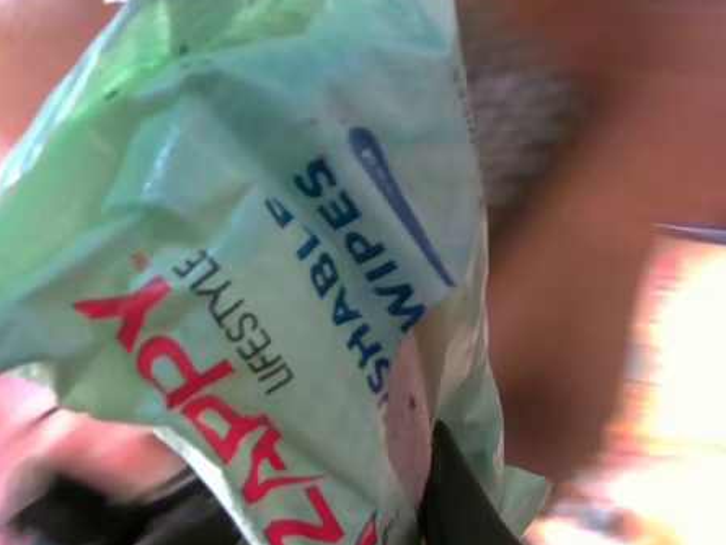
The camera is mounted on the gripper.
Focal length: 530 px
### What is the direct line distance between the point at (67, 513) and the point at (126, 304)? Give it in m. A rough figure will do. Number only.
0.33

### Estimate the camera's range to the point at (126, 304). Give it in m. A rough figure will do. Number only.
0.06

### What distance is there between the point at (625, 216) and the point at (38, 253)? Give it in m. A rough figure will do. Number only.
0.41

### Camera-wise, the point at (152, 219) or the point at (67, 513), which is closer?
point at (152, 219)

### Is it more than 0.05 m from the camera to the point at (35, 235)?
yes

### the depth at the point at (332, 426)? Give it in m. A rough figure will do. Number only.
0.07

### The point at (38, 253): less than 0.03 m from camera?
no

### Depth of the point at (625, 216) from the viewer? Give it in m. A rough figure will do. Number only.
0.40

